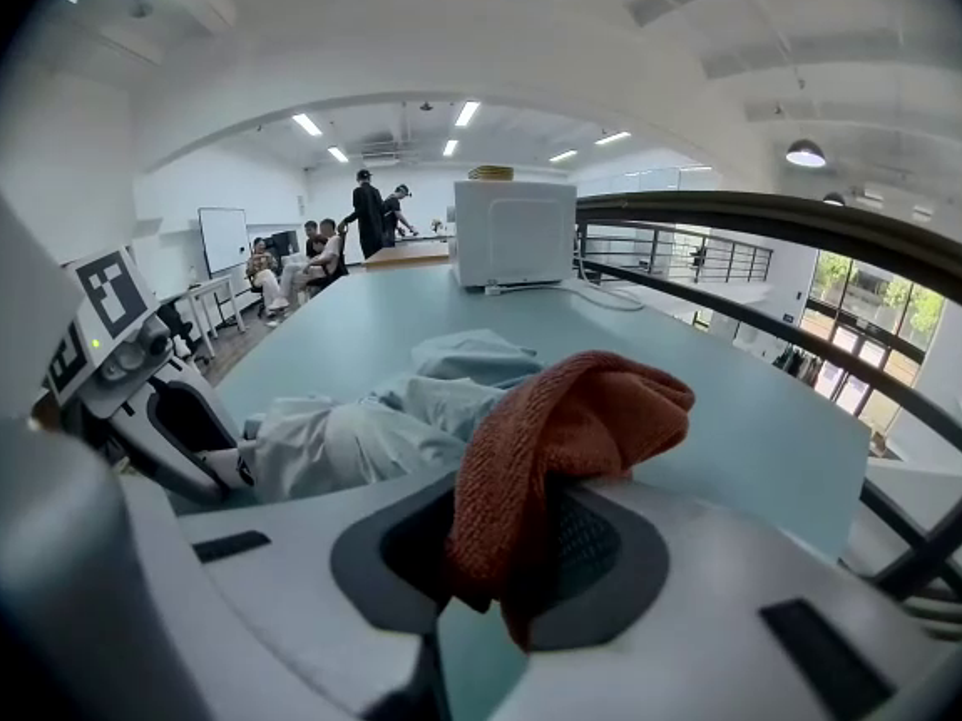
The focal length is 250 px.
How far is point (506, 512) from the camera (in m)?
0.07
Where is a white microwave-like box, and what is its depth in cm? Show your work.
Location: (514, 233)
Edge pixels: (512, 181), (512, 285)
Size in the image = 285 - 181 = 104 px
Real size ≈ 24.6 cm
Distance = focal length * real size / size in the image = 250 * 24.6 / 104 = 59.1 cm
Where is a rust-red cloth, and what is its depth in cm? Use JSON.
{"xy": [551, 459], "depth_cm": 8.5}
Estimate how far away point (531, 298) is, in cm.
57.1
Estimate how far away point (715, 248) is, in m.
4.00
